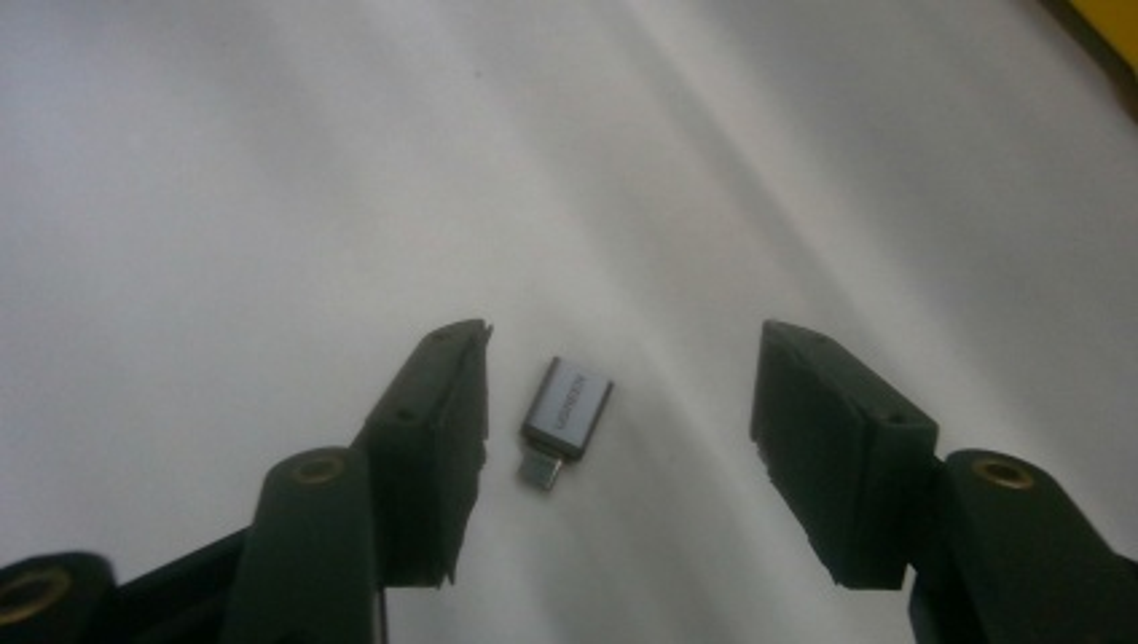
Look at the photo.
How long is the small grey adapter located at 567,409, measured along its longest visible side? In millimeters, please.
27
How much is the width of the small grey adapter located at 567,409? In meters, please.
0.013
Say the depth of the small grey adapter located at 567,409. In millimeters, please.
126
